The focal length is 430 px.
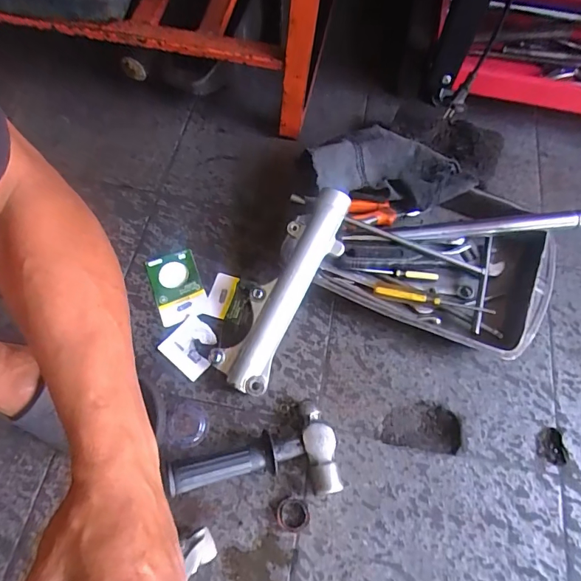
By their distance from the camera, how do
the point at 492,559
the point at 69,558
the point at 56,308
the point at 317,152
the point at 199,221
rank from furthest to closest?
the point at 199,221
the point at 317,152
the point at 492,559
the point at 56,308
the point at 69,558

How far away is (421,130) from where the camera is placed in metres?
0.698

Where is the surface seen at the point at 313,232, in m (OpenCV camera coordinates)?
(0.029, -0.073, 0.554)

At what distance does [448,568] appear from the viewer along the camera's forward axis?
478 millimetres

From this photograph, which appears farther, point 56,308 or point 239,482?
point 239,482

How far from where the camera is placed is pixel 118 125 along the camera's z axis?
0.711m

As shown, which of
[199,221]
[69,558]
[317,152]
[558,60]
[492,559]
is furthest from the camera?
[558,60]

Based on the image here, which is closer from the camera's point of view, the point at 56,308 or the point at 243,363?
the point at 56,308

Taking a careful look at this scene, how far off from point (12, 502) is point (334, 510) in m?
0.367

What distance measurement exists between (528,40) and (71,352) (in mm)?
827

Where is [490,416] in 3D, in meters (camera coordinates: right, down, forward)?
(0.253, 0.160, 0.552)

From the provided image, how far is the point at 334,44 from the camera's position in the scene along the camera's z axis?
805mm

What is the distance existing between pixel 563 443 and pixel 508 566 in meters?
0.163

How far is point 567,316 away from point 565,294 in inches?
1.46

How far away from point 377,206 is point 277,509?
43.5cm

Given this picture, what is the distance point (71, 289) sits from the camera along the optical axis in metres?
0.304

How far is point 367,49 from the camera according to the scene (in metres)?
0.826

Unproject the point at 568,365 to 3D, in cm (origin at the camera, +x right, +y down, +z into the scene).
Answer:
(36.9, 10.0, 58.4)

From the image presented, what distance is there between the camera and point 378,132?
0.638 meters

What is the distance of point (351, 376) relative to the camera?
0.569 metres

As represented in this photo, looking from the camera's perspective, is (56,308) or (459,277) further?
(459,277)

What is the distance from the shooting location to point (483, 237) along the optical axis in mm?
629

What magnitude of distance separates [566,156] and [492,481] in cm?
54.6
